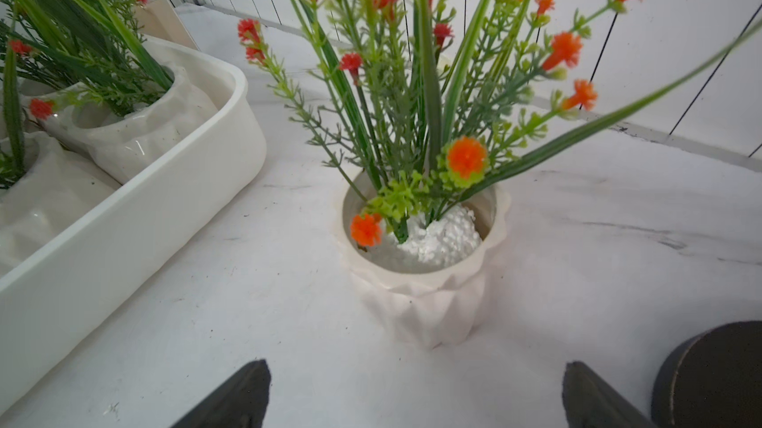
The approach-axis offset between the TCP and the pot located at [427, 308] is 1.3 in.
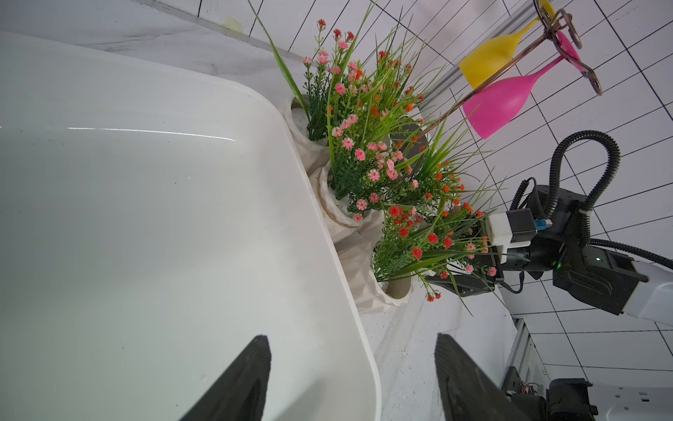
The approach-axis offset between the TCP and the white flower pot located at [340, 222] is 6.7 in.
